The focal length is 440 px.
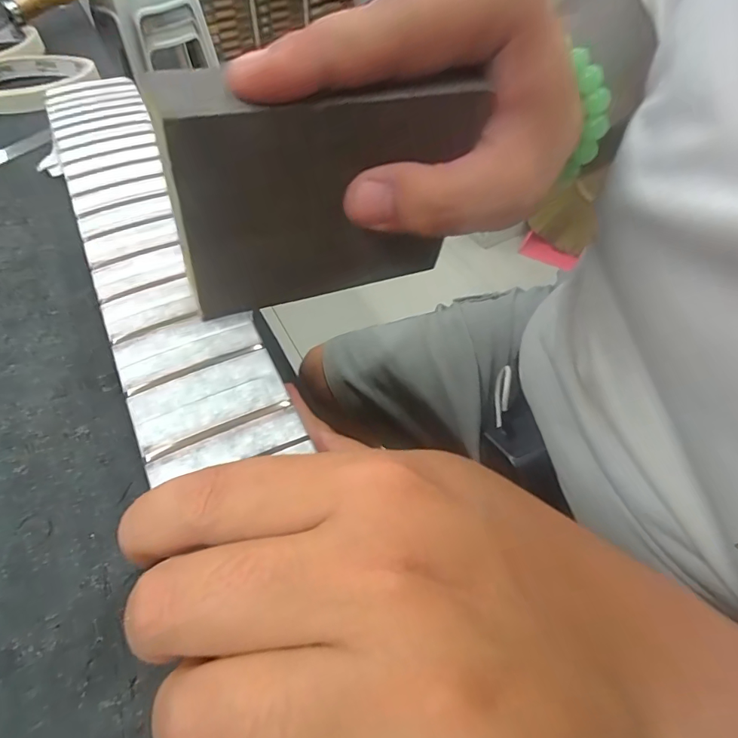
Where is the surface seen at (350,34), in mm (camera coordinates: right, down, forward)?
(-6, -83, 118)

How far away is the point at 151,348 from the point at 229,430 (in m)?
0.047

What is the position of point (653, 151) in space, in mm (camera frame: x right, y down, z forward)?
(133, -102, 228)

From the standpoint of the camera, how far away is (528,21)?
13.9cm

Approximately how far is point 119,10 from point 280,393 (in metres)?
1.766

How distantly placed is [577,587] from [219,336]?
0.429 feet

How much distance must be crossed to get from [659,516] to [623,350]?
8.7 centimetres

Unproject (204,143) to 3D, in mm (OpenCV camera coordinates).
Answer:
(-43, -58, 116)

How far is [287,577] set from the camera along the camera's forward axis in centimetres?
8.2

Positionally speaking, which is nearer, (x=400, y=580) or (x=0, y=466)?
(x=400, y=580)

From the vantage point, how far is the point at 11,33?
413 millimetres

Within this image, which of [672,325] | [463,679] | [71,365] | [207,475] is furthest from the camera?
[672,325]

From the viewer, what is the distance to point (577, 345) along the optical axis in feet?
0.920

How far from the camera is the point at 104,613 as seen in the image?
12.4cm

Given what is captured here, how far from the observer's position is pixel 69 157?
279 millimetres

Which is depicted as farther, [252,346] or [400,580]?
[252,346]

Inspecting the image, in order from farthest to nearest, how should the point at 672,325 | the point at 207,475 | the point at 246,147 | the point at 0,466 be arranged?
the point at 672,325 > the point at 0,466 > the point at 246,147 > the point at 207,475

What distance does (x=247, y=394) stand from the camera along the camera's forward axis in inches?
5.53

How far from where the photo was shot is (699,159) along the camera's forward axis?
200 millimetres

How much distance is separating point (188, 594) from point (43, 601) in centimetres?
8.5

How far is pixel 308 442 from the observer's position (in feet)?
0.429

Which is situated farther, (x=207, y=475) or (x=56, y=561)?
(x=56, y=561)

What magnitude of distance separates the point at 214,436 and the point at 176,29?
1837 millimetres
